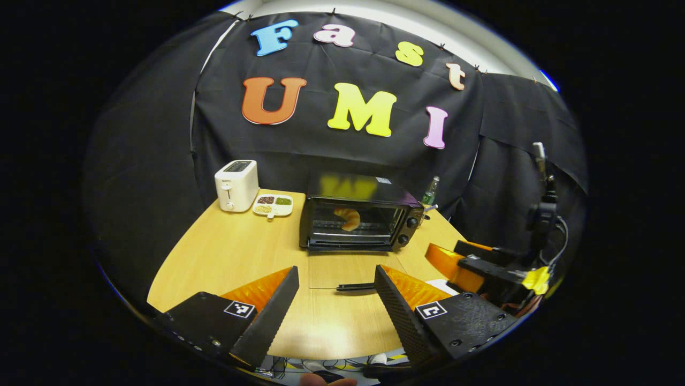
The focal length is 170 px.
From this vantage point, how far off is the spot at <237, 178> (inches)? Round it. 19
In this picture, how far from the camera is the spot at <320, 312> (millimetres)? 281
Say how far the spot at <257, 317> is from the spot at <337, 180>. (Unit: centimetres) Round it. 44
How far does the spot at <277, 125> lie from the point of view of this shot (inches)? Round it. 26
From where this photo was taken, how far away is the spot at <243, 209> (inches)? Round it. 21
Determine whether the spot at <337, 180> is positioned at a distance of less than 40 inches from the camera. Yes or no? Yes
